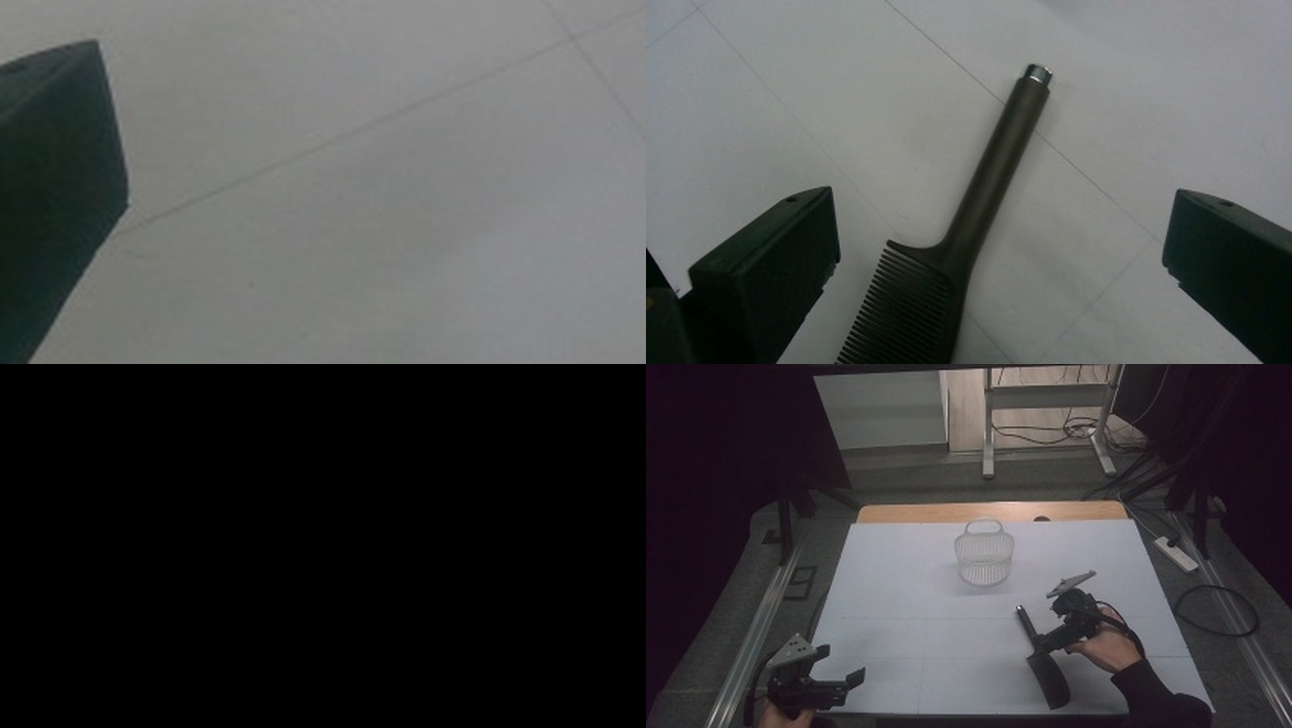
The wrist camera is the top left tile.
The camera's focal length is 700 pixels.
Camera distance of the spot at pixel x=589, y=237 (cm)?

It's 20.9 cm away.

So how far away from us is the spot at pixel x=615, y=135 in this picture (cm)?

The camera is 22.4 cm from the spot at pixel x=615, y=135.

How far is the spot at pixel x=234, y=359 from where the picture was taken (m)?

About 0.189 m.

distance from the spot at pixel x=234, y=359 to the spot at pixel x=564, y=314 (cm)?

The distance is about 9.4 cm.

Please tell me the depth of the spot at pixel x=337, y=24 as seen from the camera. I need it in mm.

Roughly 234 mm.

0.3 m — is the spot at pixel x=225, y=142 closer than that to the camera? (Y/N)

Y

